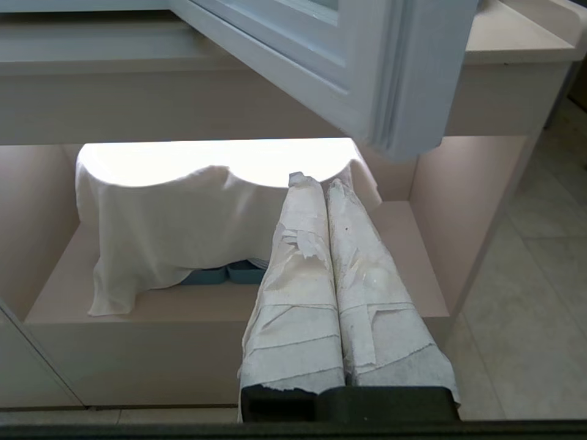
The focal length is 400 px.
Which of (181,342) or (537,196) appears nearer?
(181,342)

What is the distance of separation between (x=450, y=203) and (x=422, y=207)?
0.166 metres

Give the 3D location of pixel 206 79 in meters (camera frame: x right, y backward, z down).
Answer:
(-0.094, -0.432, -0.153)

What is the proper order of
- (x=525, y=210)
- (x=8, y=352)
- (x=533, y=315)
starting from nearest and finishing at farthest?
(x=8, y=352)
(x=533, y=315)
(x=525, y=210)

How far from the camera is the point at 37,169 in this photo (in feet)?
2.624

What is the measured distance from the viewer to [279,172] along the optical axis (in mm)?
671

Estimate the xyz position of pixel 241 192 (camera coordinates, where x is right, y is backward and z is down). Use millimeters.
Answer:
(-87, -668, -47)

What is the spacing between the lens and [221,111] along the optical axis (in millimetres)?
460

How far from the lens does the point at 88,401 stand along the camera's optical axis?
0.978 m

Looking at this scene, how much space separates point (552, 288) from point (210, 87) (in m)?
1.332

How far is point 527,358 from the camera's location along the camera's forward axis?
112.9cm

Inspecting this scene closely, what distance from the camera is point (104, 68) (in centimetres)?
41.8

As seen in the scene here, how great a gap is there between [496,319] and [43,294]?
1212mm

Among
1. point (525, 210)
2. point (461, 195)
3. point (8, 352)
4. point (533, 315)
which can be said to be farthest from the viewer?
point (525, 210)

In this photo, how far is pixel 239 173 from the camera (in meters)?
0.668

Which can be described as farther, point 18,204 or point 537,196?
point 537,196

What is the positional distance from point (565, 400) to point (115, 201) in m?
1.211

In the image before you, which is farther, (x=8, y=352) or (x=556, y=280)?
(x=556, y=280)

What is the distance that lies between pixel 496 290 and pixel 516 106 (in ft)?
3.217

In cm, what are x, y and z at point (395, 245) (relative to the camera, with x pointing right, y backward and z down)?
(23.3, -90.5, 5.8)

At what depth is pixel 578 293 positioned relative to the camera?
1.292 m

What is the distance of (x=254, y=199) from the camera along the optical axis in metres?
0.665

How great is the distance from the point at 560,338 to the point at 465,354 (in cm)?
30.7
